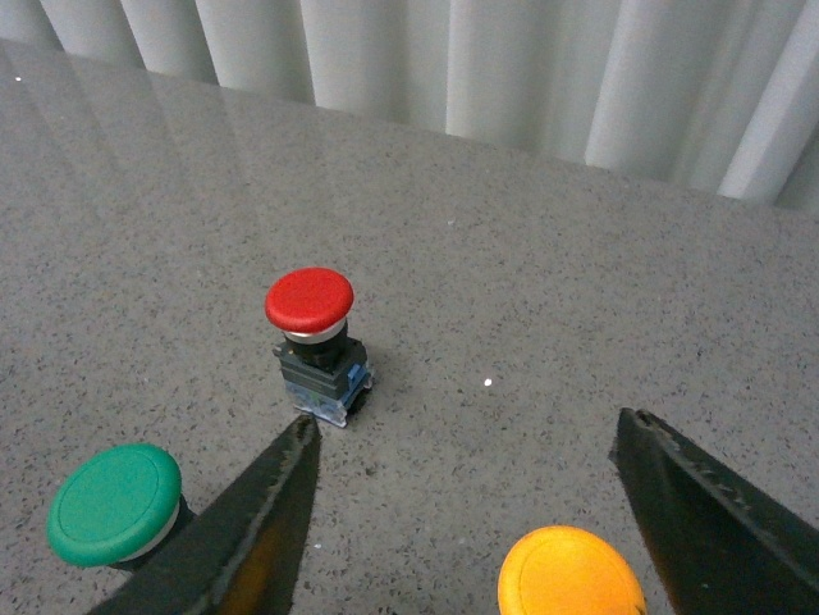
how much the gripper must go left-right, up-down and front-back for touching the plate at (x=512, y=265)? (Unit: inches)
not in view
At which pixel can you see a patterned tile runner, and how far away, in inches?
no patterned tile runner in view
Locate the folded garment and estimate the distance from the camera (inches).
folded garment not visible
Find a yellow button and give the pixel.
(x=571, y=577)
